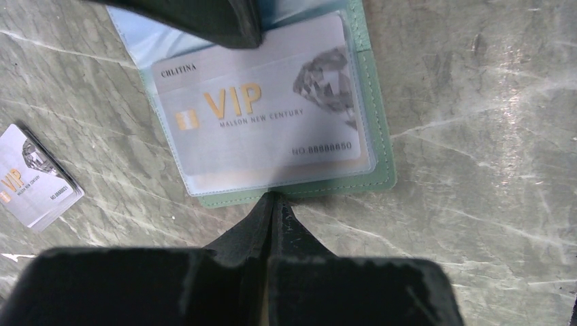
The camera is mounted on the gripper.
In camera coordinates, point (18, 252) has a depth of 26.7cm.
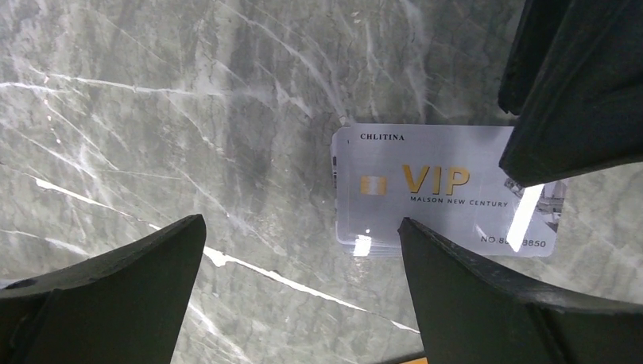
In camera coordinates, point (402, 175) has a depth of 14.8cm.
